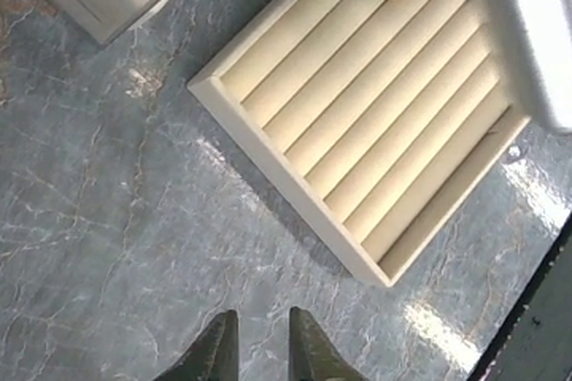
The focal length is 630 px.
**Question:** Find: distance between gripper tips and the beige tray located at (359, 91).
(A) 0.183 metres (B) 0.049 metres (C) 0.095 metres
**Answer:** A

